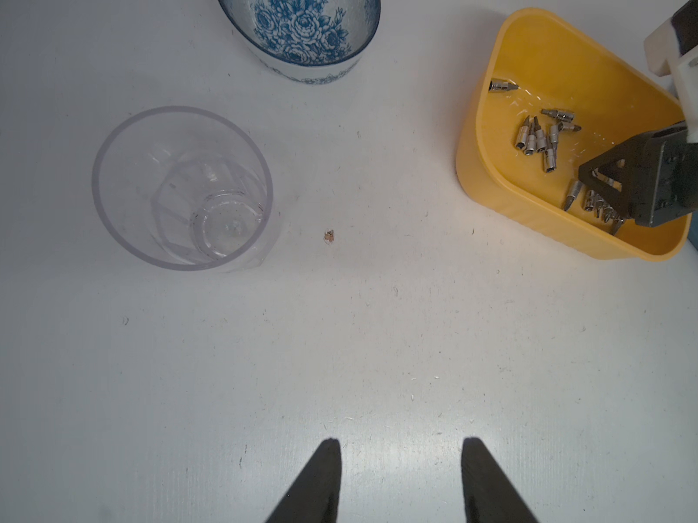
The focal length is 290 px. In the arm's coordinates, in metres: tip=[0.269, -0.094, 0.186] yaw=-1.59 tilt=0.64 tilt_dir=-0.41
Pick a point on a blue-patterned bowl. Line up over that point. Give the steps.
Blue-patterned bowl: at (308, 39)
Going straight down, the gripper lands at: (324, 356)
Gap right in the image ≈ -0.022 m
Gap up in the image ≈ 0.259 m
Image right, in the arm's axes = (cos(yaw), sin(yaw)) = (cos(-1.59), sin(-1.59)) = (-0.019, -1.000)
Image up, in the arm's axes = (-sin(yaw), cos(yaw)) = (1.000, -0.019)
Move = gap right · image right + gap up · image up = -0.022 · (-0.019, -1.000) + 0.259 · (1.000, -0.019) = (0.259, 0.017) m
Target = tip + move = (0.269, -0.094) + (0.259, 0.017) = (0.528, -0.077) m
Length of the move = √(0.259² + 0.017²) = 0.260 m
Lined up before moving (within 0.02 m)? 0.260 ≥ 0.02, so no
